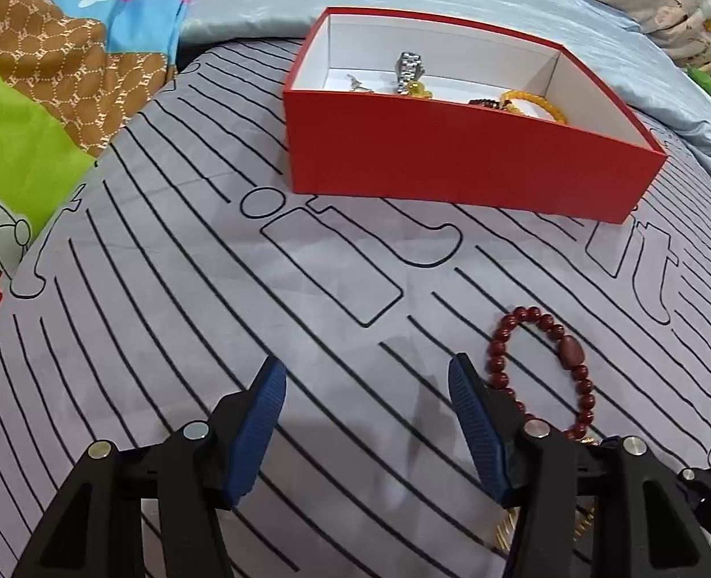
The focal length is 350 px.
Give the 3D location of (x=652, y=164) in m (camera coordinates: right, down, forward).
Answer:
(0.180, -0.072, 0.146)

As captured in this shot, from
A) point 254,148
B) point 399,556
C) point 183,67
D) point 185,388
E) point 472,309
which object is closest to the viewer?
point 399,556

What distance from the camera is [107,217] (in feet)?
0.569

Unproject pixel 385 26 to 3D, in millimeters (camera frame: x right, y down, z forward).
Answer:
(25, -229, 244)

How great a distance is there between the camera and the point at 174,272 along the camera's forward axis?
161 millimetres

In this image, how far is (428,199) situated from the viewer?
193 mm

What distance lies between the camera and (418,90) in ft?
0.771

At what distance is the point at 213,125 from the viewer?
0.226 m

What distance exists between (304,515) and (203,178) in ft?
0.621

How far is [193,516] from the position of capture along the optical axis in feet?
0.169

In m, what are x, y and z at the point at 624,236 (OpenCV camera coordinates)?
(0.187, -0.034, 0.190)

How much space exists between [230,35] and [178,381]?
37.2 cm

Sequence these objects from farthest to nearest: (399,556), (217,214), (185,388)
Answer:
(217,214) > (185,388) > (399,556)

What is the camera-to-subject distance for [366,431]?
0.432 feet

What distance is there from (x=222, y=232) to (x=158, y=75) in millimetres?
270

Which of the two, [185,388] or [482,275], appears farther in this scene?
[482,275]

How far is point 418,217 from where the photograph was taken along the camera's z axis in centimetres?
18.7

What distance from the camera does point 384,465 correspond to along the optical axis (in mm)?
125

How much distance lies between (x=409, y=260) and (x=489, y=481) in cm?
11.8

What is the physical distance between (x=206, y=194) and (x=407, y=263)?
12.2 cm

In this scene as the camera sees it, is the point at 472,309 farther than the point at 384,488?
Yes

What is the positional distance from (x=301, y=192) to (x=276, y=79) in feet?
0.511

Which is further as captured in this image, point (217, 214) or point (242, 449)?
point (217, 214)
